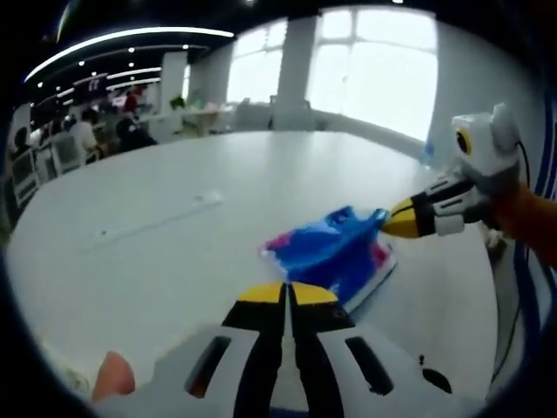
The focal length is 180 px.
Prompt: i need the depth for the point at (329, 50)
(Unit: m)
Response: around 1.88 m

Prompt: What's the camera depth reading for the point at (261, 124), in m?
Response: around 2.29 m

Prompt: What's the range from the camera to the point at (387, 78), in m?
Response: around 1.54 m

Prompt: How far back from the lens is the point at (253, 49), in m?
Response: around 2.75 m

